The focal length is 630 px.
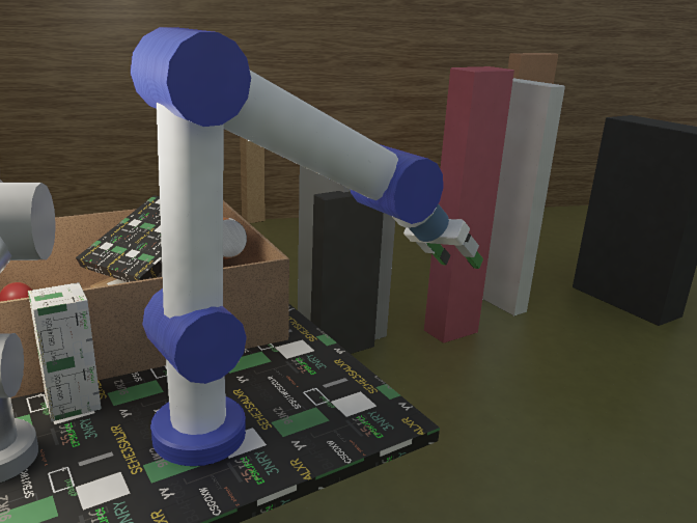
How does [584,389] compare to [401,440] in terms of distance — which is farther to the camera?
[584,389]

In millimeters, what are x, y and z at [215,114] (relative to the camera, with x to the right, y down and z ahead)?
(-154, -170, 719)

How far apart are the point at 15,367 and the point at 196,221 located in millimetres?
323

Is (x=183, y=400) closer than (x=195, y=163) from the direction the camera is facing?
No

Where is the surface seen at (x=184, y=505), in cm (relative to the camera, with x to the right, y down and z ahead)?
(-21.3, 31.6, 80.5)

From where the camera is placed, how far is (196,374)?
823 mm

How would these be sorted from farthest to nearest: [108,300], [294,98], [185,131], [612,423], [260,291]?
[612,423] > [260,291] > [108,300] > [294,98] > [185,131]

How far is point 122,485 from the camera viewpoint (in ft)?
2.73

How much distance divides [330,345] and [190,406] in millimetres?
391

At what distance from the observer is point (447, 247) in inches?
111.73

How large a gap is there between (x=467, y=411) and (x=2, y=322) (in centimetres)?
190.8

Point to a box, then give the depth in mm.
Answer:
[65,350], 919 mm

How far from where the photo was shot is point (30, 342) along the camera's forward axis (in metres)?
0.98

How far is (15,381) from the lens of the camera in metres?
0.82

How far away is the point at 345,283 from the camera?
2692mm

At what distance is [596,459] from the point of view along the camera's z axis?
7.442 ft

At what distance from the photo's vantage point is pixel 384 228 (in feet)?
9.11

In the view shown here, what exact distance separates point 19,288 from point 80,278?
0.532 ft
